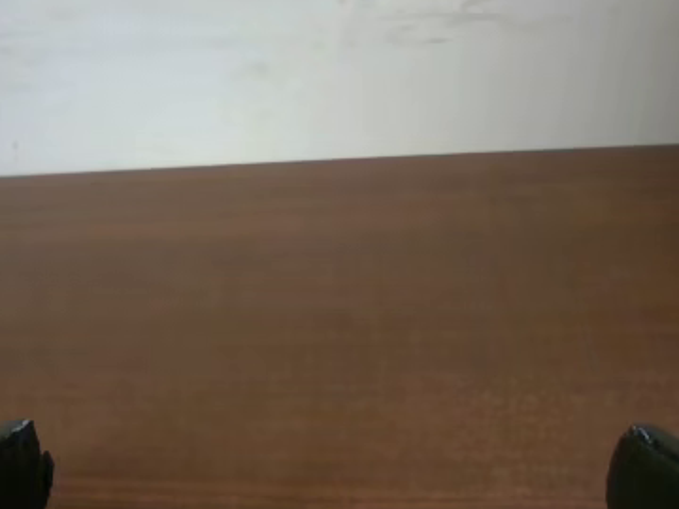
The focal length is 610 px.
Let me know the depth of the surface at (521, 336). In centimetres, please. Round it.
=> The surface at (521, 336) sits about 38 centimetres away.
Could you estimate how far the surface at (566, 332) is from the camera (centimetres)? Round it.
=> Around 38 centimetres.
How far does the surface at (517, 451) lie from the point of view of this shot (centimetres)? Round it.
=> The surface at (517, 451) sits about 31 centimetres away.
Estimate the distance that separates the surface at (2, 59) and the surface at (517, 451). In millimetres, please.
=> It comes to 572 millimetres.
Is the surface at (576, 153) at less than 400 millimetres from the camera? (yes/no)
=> No
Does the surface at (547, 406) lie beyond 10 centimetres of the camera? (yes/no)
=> Yes
